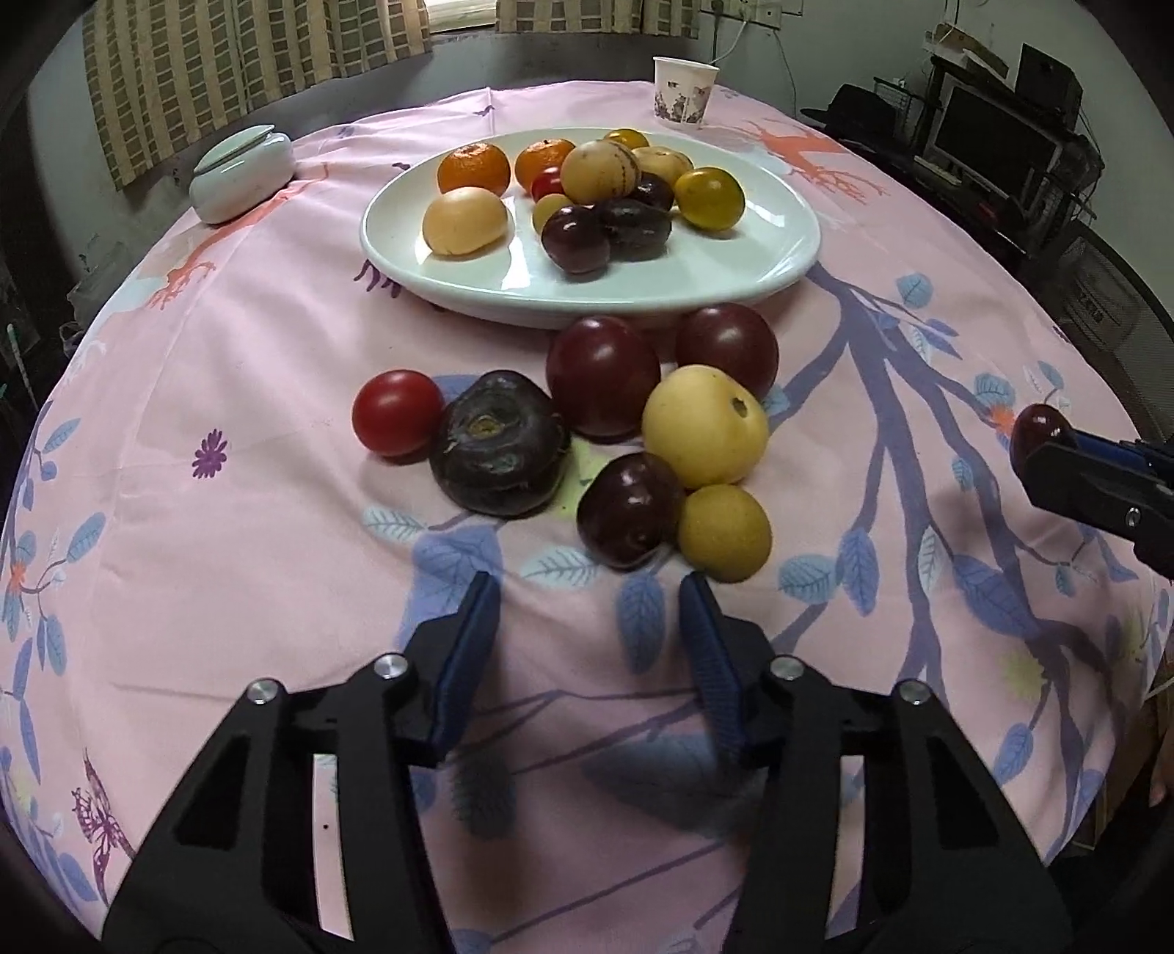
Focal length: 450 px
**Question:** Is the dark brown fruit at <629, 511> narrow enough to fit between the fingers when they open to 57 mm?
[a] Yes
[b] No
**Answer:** [a] Yes

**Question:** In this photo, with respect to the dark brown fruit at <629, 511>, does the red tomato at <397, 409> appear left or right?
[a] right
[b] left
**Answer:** [b] left

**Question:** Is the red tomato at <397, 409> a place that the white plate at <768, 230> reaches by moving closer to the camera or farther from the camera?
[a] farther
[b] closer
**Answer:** [b] closer

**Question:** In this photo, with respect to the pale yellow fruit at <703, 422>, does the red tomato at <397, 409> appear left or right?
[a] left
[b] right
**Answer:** [a] left

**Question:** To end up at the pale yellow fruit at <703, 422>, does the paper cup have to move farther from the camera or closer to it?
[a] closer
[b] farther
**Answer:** [a] closer

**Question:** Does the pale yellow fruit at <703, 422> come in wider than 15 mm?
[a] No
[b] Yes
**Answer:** [b] Yes

